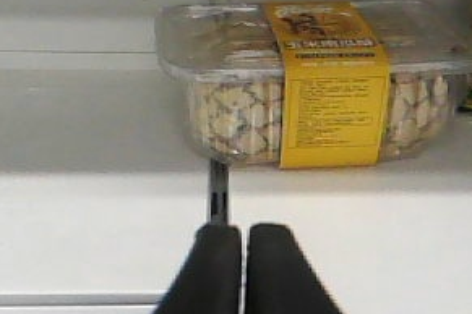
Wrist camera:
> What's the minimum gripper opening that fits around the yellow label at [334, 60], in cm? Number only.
7.3
